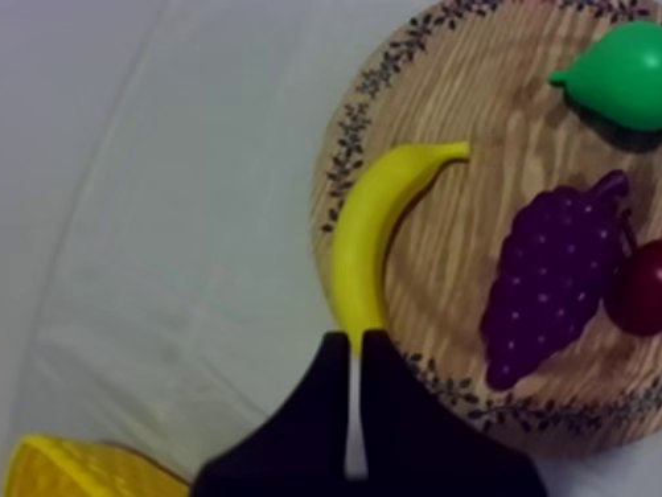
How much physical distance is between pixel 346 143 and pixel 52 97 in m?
0.305

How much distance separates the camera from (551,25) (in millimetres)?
320

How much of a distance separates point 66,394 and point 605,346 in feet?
1.611

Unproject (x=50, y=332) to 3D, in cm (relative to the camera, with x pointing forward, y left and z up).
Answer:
(48.7, 30.3, -9.0)

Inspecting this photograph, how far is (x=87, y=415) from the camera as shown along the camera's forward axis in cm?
44.8

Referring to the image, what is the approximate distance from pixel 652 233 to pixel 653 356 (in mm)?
77

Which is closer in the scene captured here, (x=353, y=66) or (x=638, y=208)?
(x=638, y=208)

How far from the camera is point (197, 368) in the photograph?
39.6cm

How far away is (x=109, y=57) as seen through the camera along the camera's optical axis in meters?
0.472

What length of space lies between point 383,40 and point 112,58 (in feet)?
0.966

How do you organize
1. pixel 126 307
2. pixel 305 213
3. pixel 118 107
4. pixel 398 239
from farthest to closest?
pixel 118 107 → pixel 126 307 → pixel 305 213 → pixel 398 239

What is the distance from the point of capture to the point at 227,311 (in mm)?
393

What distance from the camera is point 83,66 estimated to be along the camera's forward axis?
1.482ft

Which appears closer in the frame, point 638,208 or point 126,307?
point 638,208

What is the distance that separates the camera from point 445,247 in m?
0.329

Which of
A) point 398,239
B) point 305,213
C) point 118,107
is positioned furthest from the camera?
point 118,107

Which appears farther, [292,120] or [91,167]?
[91,167]

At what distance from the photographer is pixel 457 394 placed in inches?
11.83

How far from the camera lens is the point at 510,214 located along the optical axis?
315 mm

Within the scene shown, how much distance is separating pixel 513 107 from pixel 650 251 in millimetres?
140

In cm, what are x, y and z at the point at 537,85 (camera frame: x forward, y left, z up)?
(32.0, -14.2, 11.3)

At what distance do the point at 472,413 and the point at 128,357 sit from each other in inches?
11.90

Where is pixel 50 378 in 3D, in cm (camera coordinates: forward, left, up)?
(47.9, 30.3, -13.9)
